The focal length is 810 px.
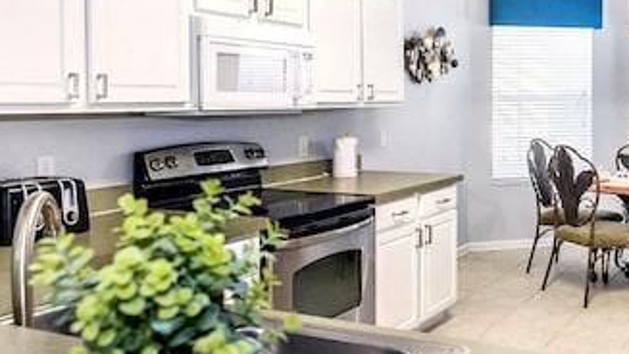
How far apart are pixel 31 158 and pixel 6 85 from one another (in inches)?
23.5

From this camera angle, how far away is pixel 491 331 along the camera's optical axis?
4.46m

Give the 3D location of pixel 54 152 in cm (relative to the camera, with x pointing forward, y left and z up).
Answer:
(297, 94, 9)

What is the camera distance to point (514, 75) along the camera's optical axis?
6885 millimetres

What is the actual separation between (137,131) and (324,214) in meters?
0.84

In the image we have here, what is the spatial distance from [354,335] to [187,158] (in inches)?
82.4

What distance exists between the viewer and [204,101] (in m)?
3.07

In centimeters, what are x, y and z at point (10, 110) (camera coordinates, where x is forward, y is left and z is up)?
(236, 87, 19)

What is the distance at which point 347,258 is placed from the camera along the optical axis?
136 inches

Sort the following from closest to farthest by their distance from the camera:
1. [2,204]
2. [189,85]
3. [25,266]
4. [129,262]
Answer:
[129,262] < [25,266] < [2,204] < [189,85]

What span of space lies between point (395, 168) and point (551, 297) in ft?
4.32

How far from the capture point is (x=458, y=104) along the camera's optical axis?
654 cm

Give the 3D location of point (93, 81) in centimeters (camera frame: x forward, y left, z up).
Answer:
(261, 70, 30)

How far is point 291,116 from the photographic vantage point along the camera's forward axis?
171 inches

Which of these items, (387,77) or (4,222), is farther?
(387,77)

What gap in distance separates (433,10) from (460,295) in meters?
2.14

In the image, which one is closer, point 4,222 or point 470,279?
point 4,222

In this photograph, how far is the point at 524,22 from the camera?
6.76 m

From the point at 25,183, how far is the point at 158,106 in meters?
0.57

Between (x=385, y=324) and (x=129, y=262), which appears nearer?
(x=129, y=262)

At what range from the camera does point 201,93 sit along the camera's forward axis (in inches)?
120

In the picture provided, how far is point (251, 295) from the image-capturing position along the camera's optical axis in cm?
78

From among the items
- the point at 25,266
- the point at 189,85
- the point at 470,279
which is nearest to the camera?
the point at 25,266
